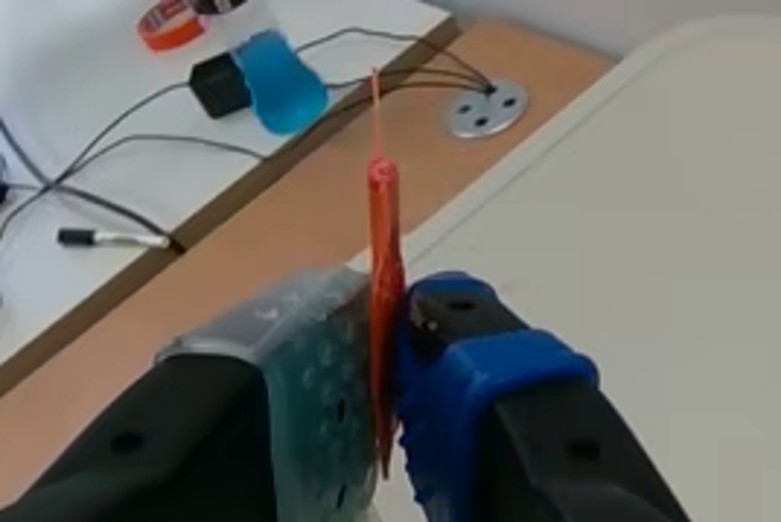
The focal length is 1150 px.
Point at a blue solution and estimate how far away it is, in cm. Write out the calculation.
Location: (287, 91)
Edge pixels: (243, 43), (310, 124)
Apparent size = √((310 - 243)² + (124 - 43)²) = 105 px
Actual size ≈ 9.3 cm
Distance = focal length · actual size / apparent size = 1150 · 9.3 / 105 = 101.9 cm
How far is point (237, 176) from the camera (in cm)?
102.7
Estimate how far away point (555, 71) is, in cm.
98.2
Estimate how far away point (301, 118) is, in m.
1.049
